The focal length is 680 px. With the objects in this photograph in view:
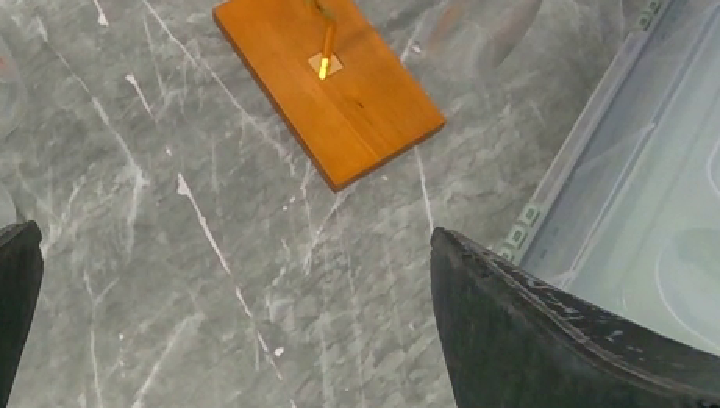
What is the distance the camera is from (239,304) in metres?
0.558

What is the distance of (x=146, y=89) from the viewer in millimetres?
607

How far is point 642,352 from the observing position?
0.292ft

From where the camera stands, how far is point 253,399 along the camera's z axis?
0.536 metres

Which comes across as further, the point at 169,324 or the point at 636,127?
the point at 169,324

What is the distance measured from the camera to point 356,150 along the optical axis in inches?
23.54

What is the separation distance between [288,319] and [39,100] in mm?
304

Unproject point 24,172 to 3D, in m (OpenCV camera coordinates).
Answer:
(-0.298, -0.027, 0.563)

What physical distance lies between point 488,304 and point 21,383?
504mm

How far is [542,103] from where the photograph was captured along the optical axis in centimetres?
66.4

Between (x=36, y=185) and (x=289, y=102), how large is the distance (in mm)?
237

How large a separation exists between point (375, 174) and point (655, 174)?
254mm

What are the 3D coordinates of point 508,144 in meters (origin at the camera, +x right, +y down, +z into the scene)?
(0.134, -0.056, 0.644)

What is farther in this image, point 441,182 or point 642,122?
point 441,182

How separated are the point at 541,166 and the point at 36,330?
462mm

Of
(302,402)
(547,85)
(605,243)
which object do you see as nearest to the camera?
(605,243)

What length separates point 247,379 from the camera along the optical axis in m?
0.539

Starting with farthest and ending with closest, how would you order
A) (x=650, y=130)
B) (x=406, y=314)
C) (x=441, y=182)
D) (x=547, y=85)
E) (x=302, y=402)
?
1. (x=547, y=85)
2. (x=441, y=182)
3. (x=406, y=314)
4. (x=302, y=402)
5. (x=650, y=130)

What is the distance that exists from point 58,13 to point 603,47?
0.540 metres

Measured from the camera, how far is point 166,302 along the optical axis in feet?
1.797

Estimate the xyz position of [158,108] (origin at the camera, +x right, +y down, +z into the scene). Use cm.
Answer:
(-18.6, -8.8, 60.2)

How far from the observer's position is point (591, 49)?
0.693 meters
